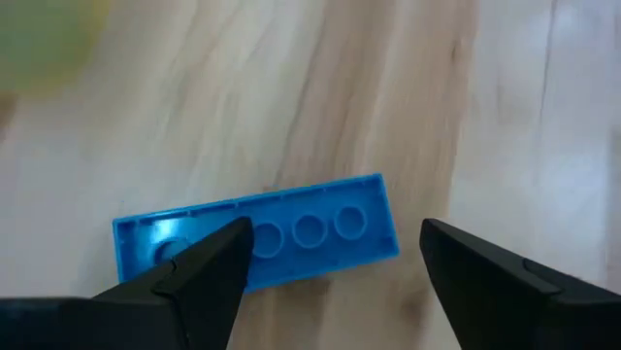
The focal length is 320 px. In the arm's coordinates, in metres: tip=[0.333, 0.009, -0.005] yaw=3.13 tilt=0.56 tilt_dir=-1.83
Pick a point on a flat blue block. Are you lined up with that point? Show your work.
Flat blue block: at (258, 233)
Going straight down, the gripper lands at: (341, 232)
Offset right in the picture ≈ -0.029 m
Offset up in the picture ≈ 0.000 m
Picture right, in the arm's axes = (cos(yaw), sin(yaw)) = (cos(3.13), sin(3.13)) = (-1.000, 0.012)
Picture up, in the arm's axes = (-sin(yaw), cos(yaw)) = (-0.012, -1.000)
Move = offset right × picture right + offset up × picture up = -0.029 × (-1.000, 0.012) + 0.000 × (-0.012, -1.000) = (0.029, 0.000) m
Target = tip + move = (0.333, 0.009) + (0.029, 0.000) = (0.362, 0.009) m
Distance to move = √(0.029² + 0.000²) = 0.029 m
Lined up (within 0.02 m)? 0.029 ≥ 0.02, so no
